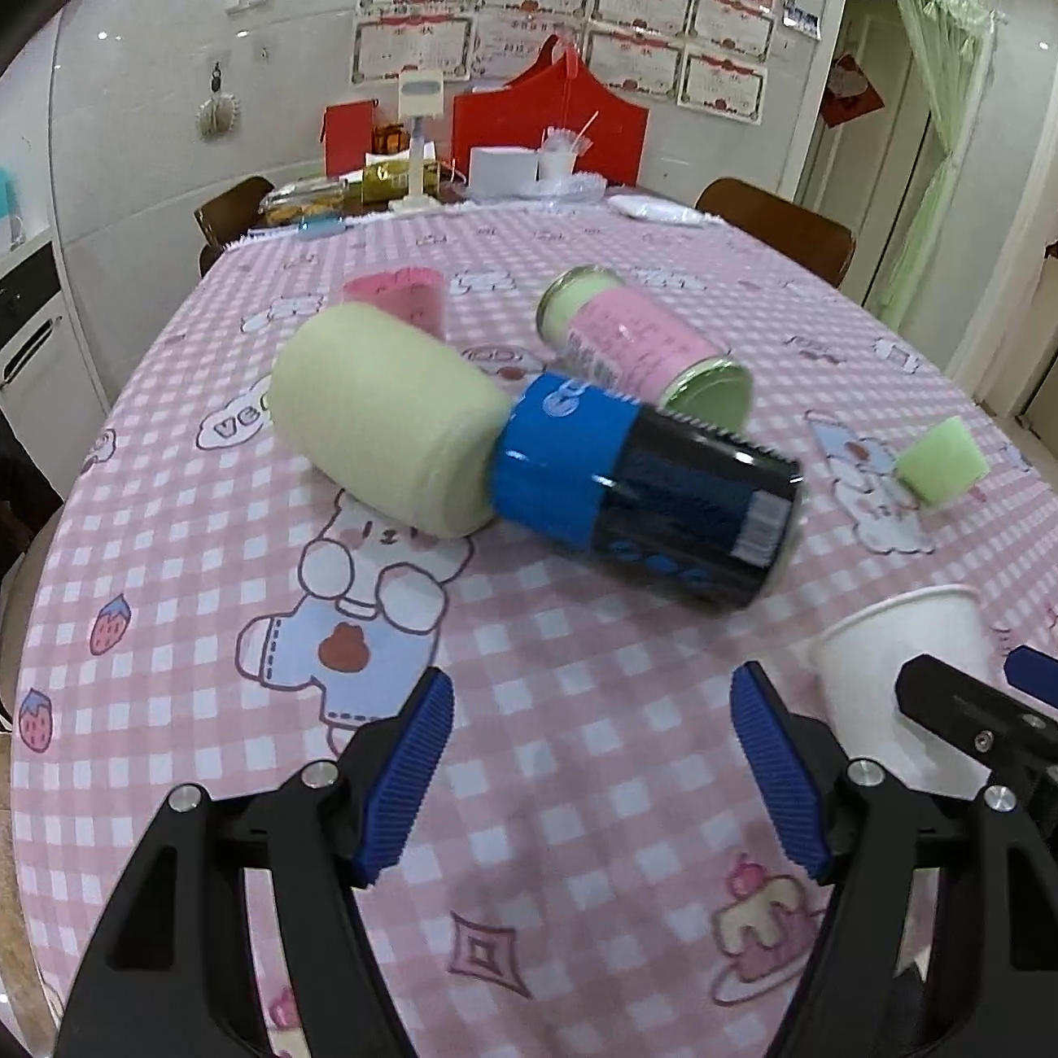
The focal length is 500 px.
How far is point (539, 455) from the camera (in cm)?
17.4
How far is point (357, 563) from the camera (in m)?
0.195
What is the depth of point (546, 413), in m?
0.175
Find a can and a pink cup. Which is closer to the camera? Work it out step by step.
Can: pixel (655, 490), depth: about 16.8 cm
Pink cup: pixel (411, 295), depth: about 23.2 cm
Comparison: 16.8 < 23.2
Answer: can
